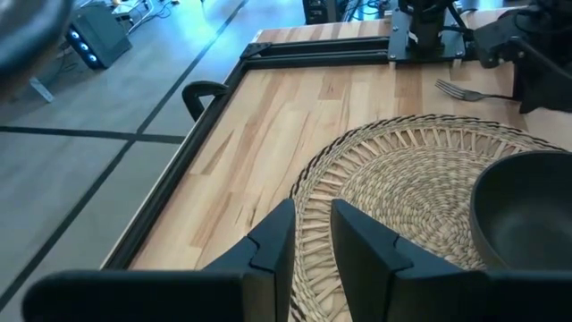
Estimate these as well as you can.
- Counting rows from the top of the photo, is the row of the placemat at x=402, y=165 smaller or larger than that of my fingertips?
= smaller
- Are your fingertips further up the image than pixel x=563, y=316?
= yes
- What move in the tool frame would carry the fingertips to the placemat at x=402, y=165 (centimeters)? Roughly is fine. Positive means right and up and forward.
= [14, -8, 27]
